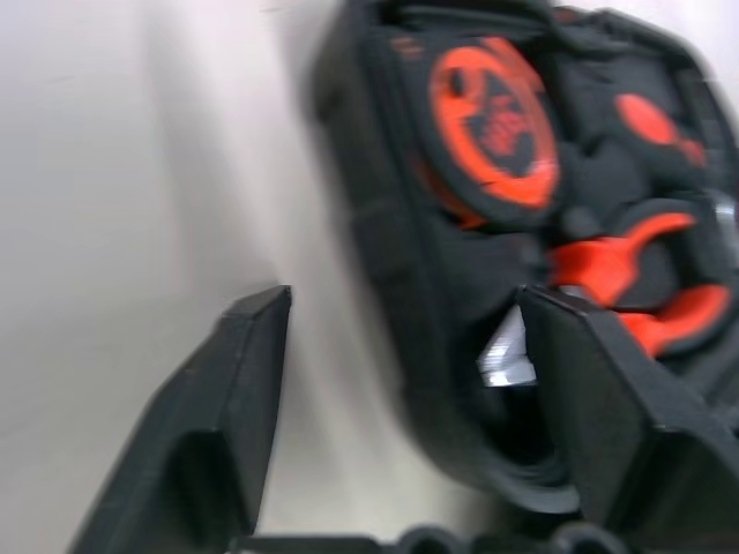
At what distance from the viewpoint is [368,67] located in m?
0.108

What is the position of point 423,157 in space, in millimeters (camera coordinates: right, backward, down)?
(13, -110, -29)

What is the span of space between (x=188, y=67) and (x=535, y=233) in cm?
10.0

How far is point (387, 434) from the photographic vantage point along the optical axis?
11.8 centimetres

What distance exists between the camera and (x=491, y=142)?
0.122m

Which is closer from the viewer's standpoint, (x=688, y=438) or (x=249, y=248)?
(x=688, y=438)

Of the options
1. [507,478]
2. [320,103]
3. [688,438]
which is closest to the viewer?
[688,438]

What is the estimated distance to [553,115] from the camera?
15.0cm

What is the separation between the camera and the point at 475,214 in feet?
0.375

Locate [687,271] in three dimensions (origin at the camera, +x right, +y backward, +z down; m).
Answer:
(0.113, -0.160, -0.002)

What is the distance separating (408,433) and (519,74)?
112mm

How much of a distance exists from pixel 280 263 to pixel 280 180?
0.072 ft

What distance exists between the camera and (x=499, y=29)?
0.142 meters

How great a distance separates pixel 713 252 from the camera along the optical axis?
16.4 centimetres

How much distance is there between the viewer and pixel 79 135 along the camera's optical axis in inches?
3.77

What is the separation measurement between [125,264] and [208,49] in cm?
6.1

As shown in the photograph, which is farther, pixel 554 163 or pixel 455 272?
pixel 554 163

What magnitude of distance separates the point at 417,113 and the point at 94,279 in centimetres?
7.9

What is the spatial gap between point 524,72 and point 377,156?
2.72 inches

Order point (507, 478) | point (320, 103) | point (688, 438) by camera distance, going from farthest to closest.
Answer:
point (320, 103)
point (507, 478)
point (688, 438)

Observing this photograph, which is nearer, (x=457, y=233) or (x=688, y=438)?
(x=688, y=438)

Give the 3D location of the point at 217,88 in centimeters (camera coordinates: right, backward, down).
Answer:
(-3.8, -11.5, -4.7)

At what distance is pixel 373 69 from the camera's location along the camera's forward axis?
10.8 cm
